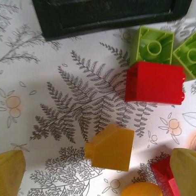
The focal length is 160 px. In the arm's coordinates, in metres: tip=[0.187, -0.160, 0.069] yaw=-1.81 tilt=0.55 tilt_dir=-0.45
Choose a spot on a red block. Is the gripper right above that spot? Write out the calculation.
Red block: pixel (154, 83)
Where the gripper would land: (92, 146)
Error right in the picture ≈ 0.049 m
Error up in the picture ≈ 0.047 m
Picture right, in the arm's axes = (cos(yaw), sin(yaw)) = (cos(-1.81), sin(-1.81)) = (-0.237, -0.972)
Picture up, in the arm's axes = (-sin(yaw), cos(yaw)) = (0.972, -0.237)
Move = error right × picture right + error up × picture up = 0.049 × (-0.237, -0.972) + 0.047 × (0.972, -0.237) = (0.034, -0.059) m
New position = tip + move = (0.187, -0.160) + (0.034, -0.059) = (0.221, -0.219) m
Length of the move = √(0.034² + (-0.059)²) = 0.068 m
Lined up (within 0.02 m)? 0.068 ≥ 0.02, so no
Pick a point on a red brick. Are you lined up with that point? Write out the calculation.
Red brick: pixel (162, 176)
Where the gripper would land: (92, 146)
Error right in the picture ≈ 0.060 m
Error up in the picture ≈ -0.028 m
Picture right, in the arm's axes = (cos(yaw), sin(yaw)) = (cos(-1.81), sin(-1.81)) = (-0.237, -0.972)
Picture up, in the arm's axes = (-sin(yaw), cos(yaw)) = (0.972, -0.237)
Move = error right × picture right + error up × picture up = 0.060 × (-0.237, -0.972) + (-0.028) × (0.972, -0.237) = (-0.041, -0.052) m
New position = tip + move = (0.187, -0.160) + (-0.041, -0.052) = (0.146, -0.212) m
Length of the move = √((-0.041)² + (-0.052)²) = 0.066 m
Lined up (within 0.02 m)? 0.066 ≥ 0.02, so no
